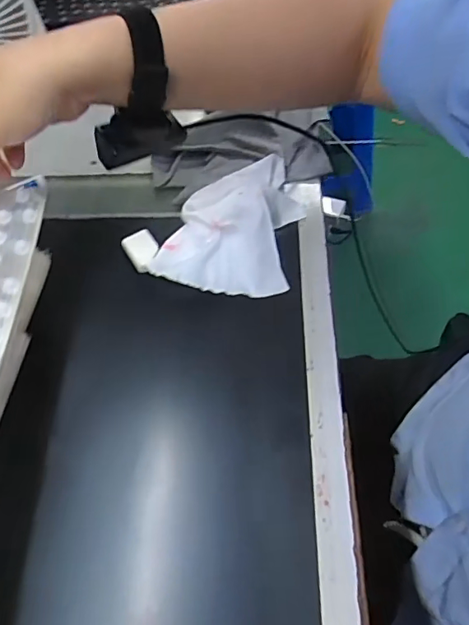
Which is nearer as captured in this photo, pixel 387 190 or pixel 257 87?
pixel 257 87

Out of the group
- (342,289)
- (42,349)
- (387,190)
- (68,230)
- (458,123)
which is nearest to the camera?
(458,123)

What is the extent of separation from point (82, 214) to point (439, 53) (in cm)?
34.0

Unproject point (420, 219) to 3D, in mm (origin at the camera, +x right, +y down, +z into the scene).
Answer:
(542, -281, 1429)

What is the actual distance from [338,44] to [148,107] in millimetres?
157

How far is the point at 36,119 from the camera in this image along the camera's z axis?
0.32 m

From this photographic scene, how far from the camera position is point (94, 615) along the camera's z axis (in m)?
0.32

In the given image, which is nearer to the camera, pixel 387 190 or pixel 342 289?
pixel 342 289

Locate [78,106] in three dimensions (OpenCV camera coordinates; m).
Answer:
(-0.112, -0.149, 0.337)

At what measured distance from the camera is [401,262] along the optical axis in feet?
4.84

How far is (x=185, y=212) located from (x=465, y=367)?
0.36 metres

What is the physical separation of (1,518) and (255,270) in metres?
0.26

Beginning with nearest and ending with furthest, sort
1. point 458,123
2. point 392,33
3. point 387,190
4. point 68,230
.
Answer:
point 458,123 < point 392,33 < point 68,230 < point 387,190

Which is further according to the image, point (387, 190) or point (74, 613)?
point (387, 190)

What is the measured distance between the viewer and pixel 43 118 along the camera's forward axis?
316 millimetres

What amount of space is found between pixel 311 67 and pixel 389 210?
111.4 cm

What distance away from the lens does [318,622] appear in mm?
278

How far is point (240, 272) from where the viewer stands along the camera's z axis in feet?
1.35

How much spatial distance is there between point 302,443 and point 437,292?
4.276ft

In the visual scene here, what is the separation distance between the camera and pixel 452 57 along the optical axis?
11.62 inches

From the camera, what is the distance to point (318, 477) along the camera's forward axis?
1.072 feet

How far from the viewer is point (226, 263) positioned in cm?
41.4

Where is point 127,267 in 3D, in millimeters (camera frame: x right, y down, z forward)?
(-99, -44, 445)
